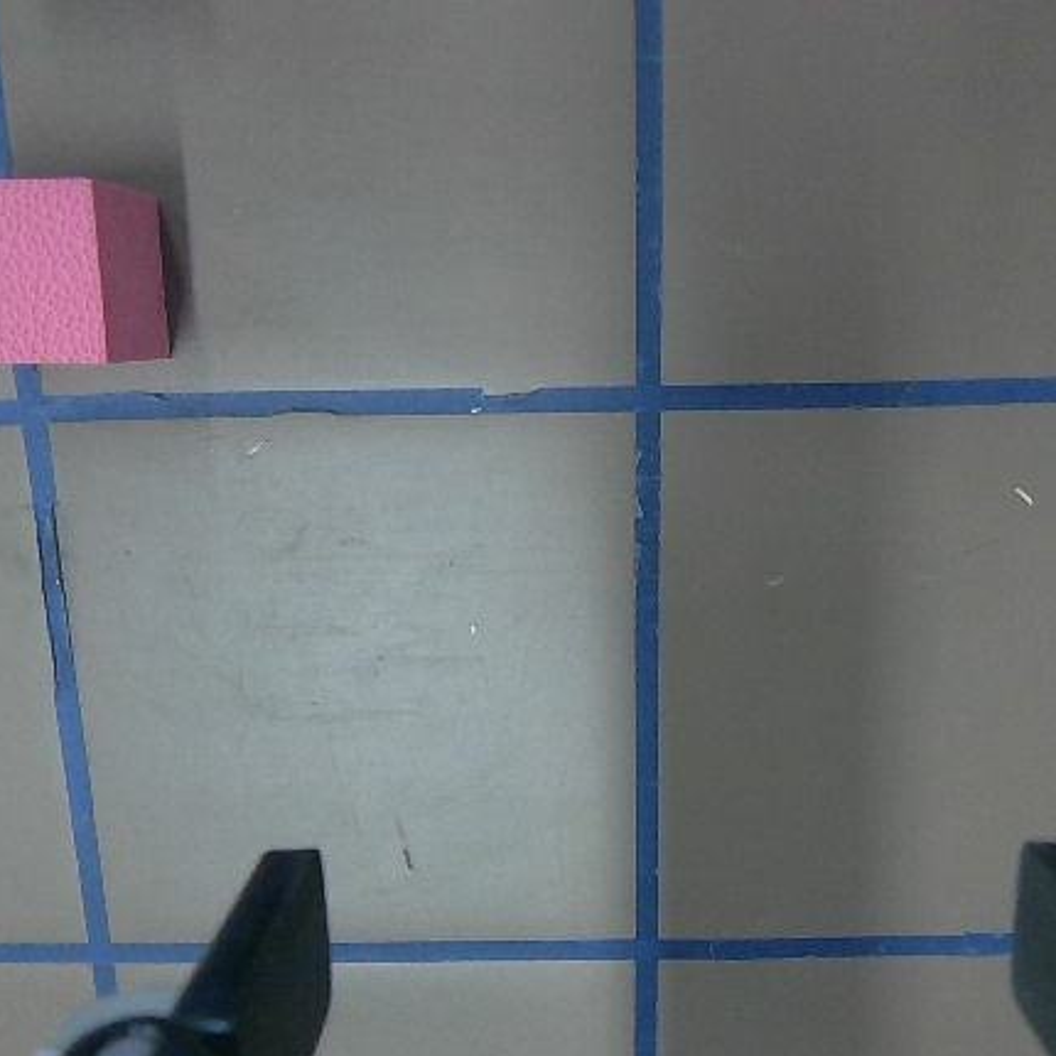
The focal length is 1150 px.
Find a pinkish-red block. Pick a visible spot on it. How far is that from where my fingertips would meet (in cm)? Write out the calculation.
Where the fingertips would meet: at (670, 864), depth ≈ 15.9 cm
Pinkish-red block: at (40, 271), depth ≈ 37.5 cm
Forward = object depth − fingertip depth = 37.5 − 15.9 = 21.6 cm
Right of the fingertips ≈ -19.0 cm
Down from the fingertips ≈ -14.2 cm
Straight-line distance = √(forward² + right² + down²) = √(21.6² + (-19.0)² + (-14.2)²) = 32.1 cm
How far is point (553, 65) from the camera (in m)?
0.413
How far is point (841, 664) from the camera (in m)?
0.468
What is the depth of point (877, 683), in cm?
47.0
